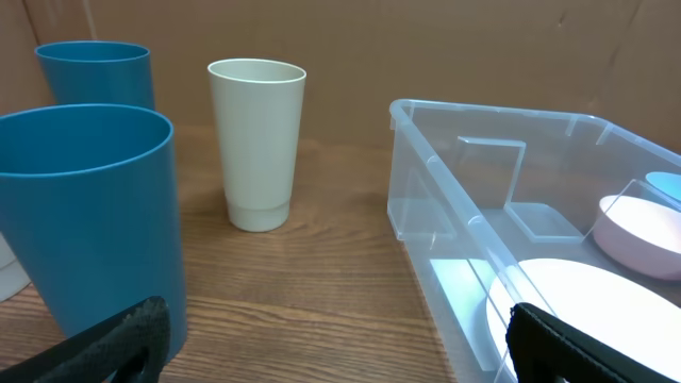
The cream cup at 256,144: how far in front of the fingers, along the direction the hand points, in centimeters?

about 23.1 centimeters

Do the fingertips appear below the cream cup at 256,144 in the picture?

yes

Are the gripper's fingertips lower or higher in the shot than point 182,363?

higher

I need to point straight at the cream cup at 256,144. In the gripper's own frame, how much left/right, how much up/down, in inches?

left by 3.0 inches, then down by 1.1 inches

